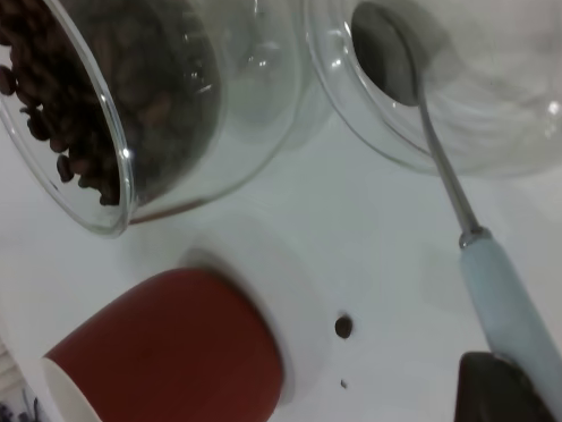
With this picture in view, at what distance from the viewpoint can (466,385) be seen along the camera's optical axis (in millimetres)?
122

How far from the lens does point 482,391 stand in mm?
110

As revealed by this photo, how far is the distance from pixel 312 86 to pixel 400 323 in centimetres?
8.9

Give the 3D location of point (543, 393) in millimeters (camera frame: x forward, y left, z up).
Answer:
(116, -43, -30)

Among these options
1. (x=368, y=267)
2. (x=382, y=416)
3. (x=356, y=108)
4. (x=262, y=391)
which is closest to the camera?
(x=356, y=108)

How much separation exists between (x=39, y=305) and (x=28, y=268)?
4.6 cm

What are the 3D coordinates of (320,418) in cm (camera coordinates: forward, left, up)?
(32.3, -1.8, -9.7)

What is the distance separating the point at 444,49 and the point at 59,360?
19.8cm

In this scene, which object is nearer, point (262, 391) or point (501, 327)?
point (501, 327)

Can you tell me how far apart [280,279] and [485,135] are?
131mm

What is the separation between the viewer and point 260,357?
0.316 meters

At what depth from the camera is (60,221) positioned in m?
0.470

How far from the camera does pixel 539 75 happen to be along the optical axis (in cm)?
16.5

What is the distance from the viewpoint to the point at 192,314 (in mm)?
306

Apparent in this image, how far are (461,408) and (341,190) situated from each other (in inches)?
4.69

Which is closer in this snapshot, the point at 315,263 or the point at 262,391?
the point at 315,263

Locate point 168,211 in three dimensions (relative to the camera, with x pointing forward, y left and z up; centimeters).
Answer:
(34.2, 5.6, 0.0)

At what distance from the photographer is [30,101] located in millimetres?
199

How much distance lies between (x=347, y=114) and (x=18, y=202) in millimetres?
382

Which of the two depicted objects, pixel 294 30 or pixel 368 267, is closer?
pixel 294 30

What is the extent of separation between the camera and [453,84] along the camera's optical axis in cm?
18.4

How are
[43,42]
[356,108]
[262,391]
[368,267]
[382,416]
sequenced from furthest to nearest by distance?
[262,391]
[382,416]
[368,267]
[356,108]
[43,42]

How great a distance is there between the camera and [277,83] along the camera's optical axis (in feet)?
0.773
